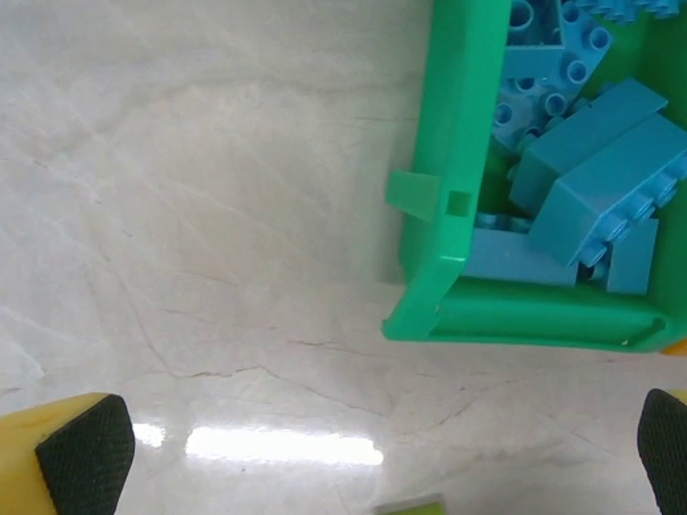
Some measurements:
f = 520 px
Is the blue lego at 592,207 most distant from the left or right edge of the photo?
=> left
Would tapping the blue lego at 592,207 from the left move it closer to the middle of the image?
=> no
